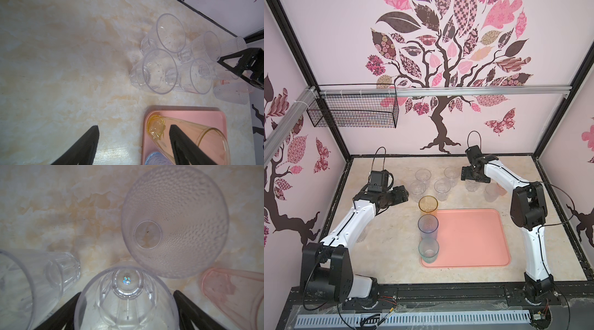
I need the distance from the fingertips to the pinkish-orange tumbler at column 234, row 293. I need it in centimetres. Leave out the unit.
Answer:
12.4
